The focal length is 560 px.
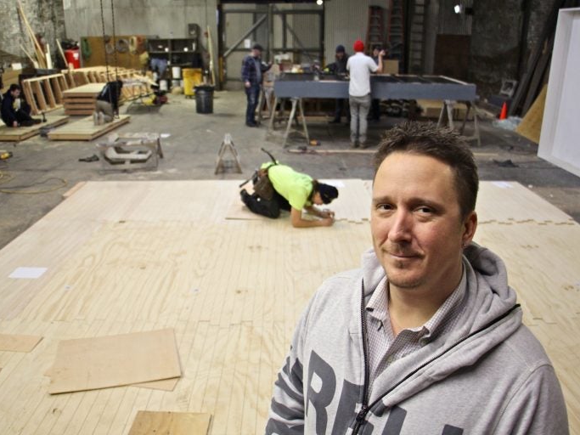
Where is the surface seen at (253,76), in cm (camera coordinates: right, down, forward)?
(-82, -319, 1250)

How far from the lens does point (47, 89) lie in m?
14.7

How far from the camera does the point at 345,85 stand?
10.5 m

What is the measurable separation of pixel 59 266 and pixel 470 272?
13.7ft

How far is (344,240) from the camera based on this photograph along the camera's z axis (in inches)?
218

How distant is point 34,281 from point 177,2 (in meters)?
16.3

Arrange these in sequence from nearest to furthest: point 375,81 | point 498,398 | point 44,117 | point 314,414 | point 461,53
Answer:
point 498,398 → point 314,414 → point 375,81 → point 44,117 → point 461,53

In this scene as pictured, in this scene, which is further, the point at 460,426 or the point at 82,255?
the point at 82,255

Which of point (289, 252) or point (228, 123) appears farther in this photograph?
point (228, 123)

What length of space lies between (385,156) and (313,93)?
926 centimetres

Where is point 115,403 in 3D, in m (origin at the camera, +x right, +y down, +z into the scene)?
(-1.00, 1.06, 3.16)

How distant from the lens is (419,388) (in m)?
1.44

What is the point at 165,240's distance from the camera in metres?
5.49

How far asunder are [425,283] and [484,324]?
0.18 m

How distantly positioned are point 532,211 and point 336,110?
7.55 metres

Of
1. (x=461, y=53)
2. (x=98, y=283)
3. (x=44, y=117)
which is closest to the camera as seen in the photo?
(x=98, y=283)

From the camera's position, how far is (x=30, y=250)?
525cm

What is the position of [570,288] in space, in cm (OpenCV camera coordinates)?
(227, 57, 453)

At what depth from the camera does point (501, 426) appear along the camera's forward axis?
52.5 inches

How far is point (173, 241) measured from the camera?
545 cm

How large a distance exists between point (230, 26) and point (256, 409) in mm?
17553

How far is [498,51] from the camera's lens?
49.2 feet
